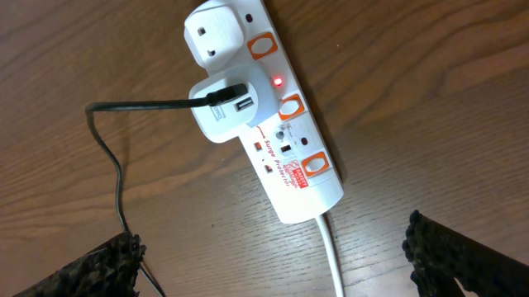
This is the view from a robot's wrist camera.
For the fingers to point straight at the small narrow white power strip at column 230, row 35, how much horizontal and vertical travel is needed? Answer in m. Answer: left by 0.026, up by 0.063
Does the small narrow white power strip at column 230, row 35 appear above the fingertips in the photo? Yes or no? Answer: Yes.
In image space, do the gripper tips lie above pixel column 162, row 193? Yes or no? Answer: No.
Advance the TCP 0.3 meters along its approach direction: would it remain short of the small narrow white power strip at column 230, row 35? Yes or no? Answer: No.
